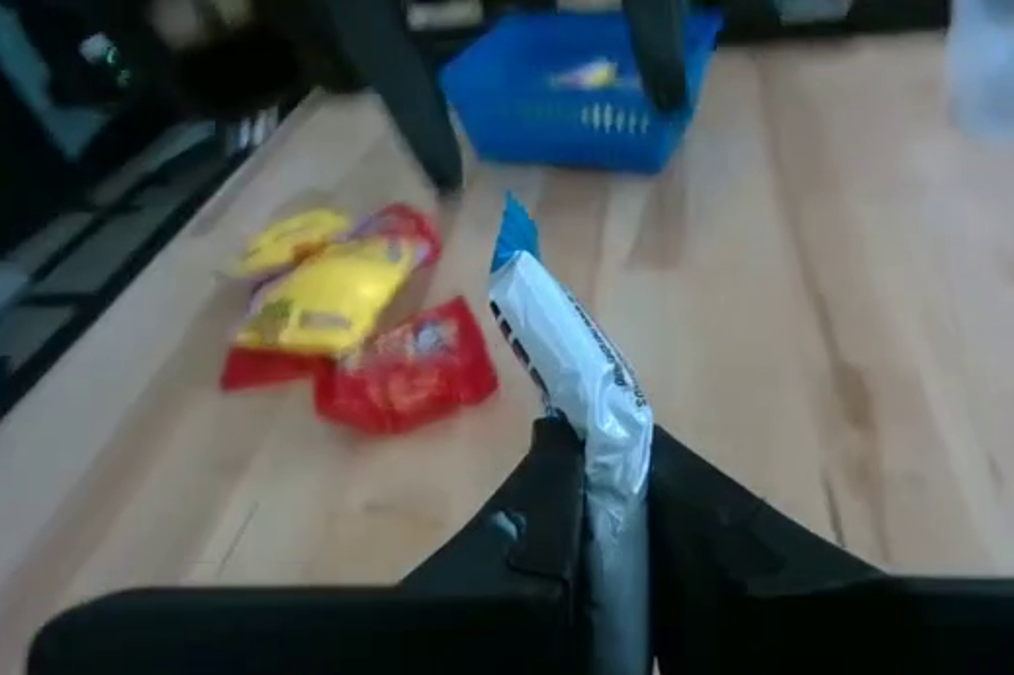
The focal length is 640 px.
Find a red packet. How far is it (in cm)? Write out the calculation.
Pixel: (417, 372)
Edges: (317, 410), (484, 343)
Apparent span = √((484 − 317)² + (410 − 343)²) = 180 px
Physical span ≈ 7.3 cm
Distance from the camera = focal length × physical span ÷ apparent span = 640 × 7.3 ÷ 180 = 26.0 cm
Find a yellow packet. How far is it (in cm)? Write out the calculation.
Pixel: (306, 233)
Edges: (231, 274), (338, 213)
Apparent span = √((338 − 231)² + (274 − 213)²) = 123 px
Physical span ≈ 6.7 cm
Distance from the camera = focal length × physical span ÷ apparent span = 640 × 6.7 ÷ 123 = 34.9 cm
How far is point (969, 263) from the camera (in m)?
0.29
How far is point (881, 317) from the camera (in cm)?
27.1
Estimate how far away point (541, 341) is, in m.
0.10
